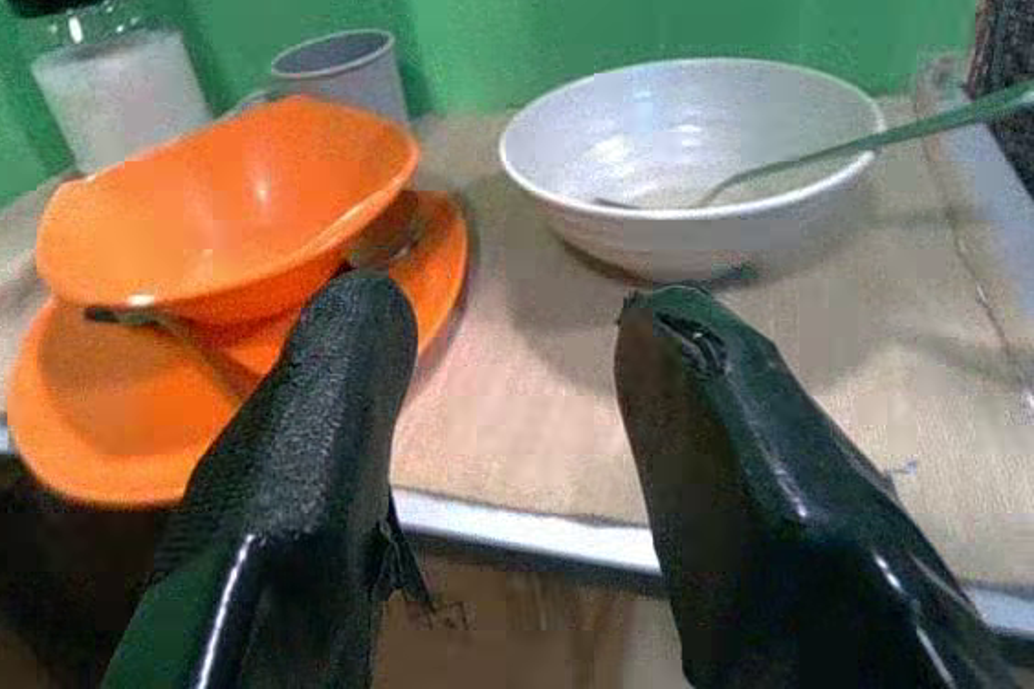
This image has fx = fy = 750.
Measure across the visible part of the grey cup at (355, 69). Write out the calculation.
Real size ≈ 8.1 cm
Edges: (277, 55), (399, 78)
Apparent size = √((399 - 277)² + (78 - 55)²) = 124 px
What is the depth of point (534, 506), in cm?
24.3
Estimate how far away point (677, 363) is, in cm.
8.0
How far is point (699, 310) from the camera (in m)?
0.085
